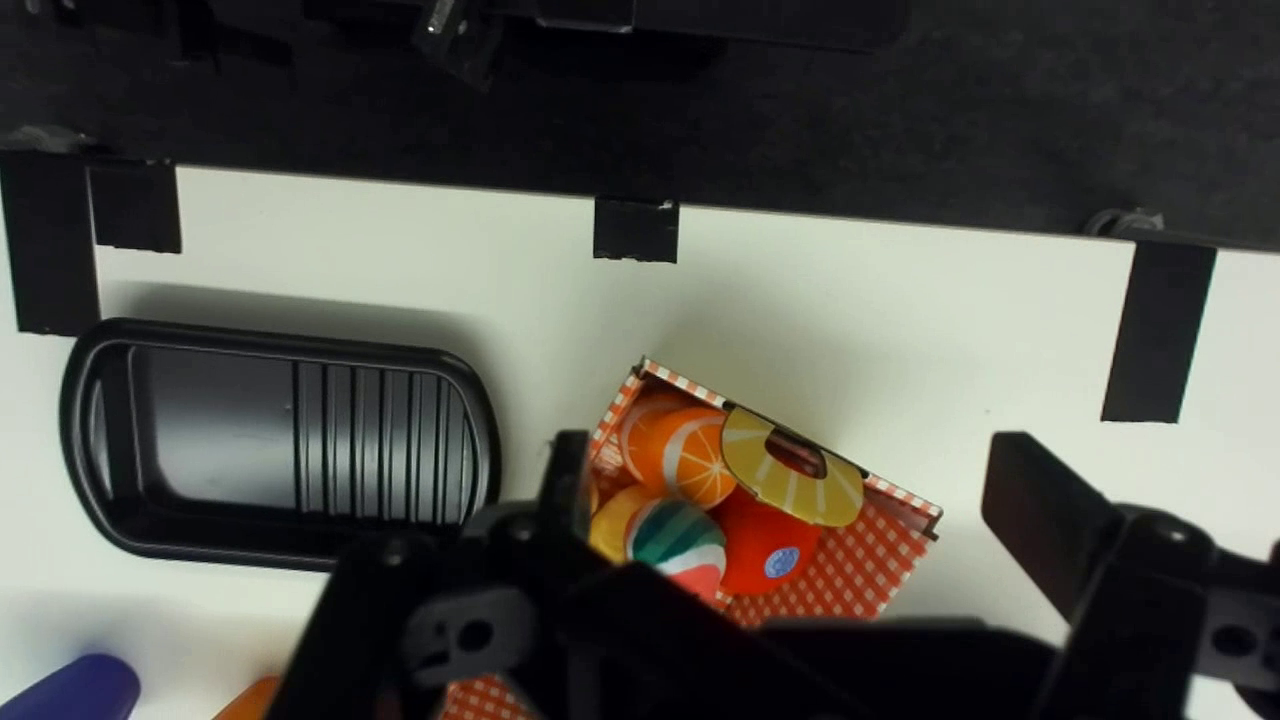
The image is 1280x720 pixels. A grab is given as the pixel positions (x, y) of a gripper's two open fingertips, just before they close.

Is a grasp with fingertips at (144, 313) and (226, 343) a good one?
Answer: No

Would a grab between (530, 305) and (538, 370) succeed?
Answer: No

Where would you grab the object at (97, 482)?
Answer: [[286, 304], [295, 370]]

